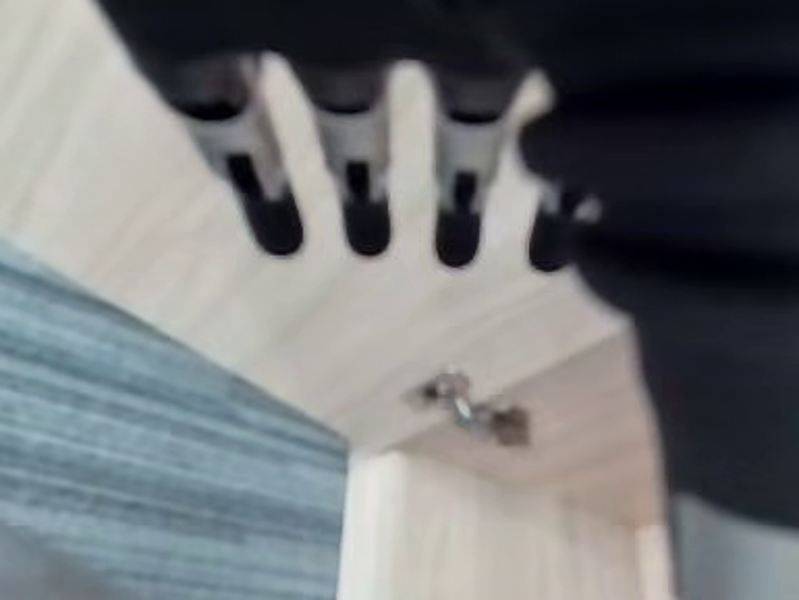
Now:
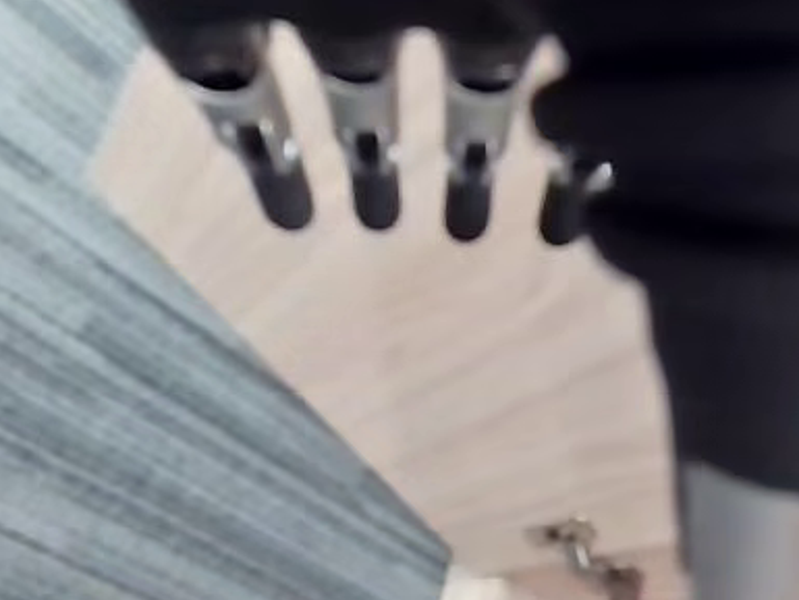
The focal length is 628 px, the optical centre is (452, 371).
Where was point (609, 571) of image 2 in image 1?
[494, 417]
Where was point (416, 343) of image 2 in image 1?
[224, 220]
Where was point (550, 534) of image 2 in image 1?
[429, 394]
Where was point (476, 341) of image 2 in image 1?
hidden
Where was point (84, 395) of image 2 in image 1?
out of view
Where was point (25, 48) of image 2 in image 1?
out of view
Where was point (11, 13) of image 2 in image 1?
out of view
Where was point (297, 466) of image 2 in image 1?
[153, 388]
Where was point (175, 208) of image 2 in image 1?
out of view
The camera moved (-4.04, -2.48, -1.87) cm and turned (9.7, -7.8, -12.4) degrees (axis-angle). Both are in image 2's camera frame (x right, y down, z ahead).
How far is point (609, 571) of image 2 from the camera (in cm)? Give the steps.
In image 1: (494, 417)
Lens distortion: small
Without the rotation = (494, 417) rotated by (-9.7, 7.8, 12.4) degrees = (560, 545)
Disparity in x = 560 - 609 = -49 px
Pixels from centre = 560 - 452 = 108 px
Depth = (focal length × move right - pixels from centre × move ahead) / disparity = (628 × (-4.04) - 108 × (-1.87)) / (-49) = (-2537.12 - (-201.96)) / (-49) = -2335.16 / (-49) = 47.7 cm
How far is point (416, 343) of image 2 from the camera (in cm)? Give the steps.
In image 1: (224, 220)
Lens distortion: small
Without the rotation = (224, 220) rotated by (-9.7, 7.8, 12.4) degrees = (345, 298)
Disparity in x = 345 - 416 = -71 px
Pixels from centre = 345 - 452 = -107 px
Depth = (focal length × move right - pixels from centre × move ahead) / disparity = (628 × (-4.04) - (-107) × (-1.87)) / (-71) = (-2537.12 - 200.09) / (-71) = -2737.21 / (-71) = 38.6 cm
